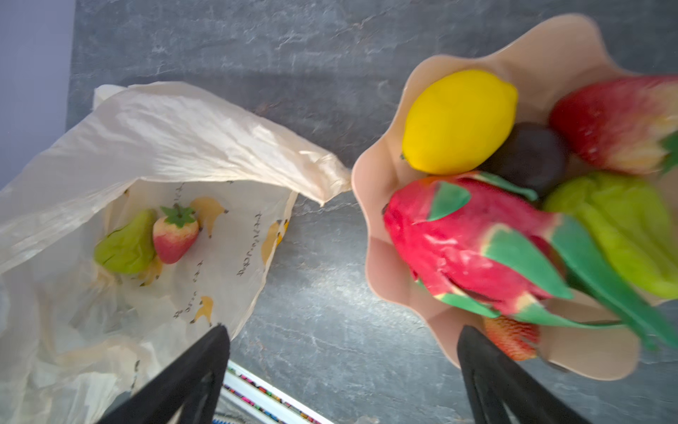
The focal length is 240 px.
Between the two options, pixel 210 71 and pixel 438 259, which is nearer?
pixel 438 259

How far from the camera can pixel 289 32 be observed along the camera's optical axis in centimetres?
29.7

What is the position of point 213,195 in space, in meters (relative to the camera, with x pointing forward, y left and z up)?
(0.346, 0.188, 0.012)

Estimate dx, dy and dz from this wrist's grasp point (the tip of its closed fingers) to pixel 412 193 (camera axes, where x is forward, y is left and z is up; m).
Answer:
(0.090, -0.055, 0.058)

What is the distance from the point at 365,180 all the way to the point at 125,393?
0.952 ft

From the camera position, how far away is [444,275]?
170mm

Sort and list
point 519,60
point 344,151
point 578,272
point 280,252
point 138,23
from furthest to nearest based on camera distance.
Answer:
point 138,23 → point 280,252 → point 344,151 → point 519,60 → point 578,272

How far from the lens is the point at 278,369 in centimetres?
33.4

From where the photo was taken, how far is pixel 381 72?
26.6 cm

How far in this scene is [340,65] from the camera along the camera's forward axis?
28.0cm

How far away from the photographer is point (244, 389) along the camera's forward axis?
0.356 meters

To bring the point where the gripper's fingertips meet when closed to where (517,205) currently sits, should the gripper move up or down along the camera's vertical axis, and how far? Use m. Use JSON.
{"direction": "up", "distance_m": 0.050}

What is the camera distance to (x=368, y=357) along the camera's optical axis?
11.52 inches

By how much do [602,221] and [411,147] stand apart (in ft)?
0.436

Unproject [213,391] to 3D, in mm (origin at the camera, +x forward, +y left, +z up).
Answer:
(84, 46, -62)

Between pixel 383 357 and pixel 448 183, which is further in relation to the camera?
pixel 383 357

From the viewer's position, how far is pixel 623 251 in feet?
0.482

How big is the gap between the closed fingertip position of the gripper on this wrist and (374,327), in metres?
0.216

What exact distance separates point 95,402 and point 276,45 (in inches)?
15.02

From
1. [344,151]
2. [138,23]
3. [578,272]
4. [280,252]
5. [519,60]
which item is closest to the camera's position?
[578,272]

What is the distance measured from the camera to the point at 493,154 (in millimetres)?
185

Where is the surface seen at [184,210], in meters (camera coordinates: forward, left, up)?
(0.332, 0.221, -0.008)

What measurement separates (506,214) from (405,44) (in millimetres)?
201

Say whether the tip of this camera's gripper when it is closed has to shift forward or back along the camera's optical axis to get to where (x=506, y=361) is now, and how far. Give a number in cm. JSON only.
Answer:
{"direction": "back", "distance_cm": 2.0}

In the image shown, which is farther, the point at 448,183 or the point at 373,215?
the point at 373,215

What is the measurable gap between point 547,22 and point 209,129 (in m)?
0.278

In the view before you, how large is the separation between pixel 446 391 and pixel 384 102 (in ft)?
1.026
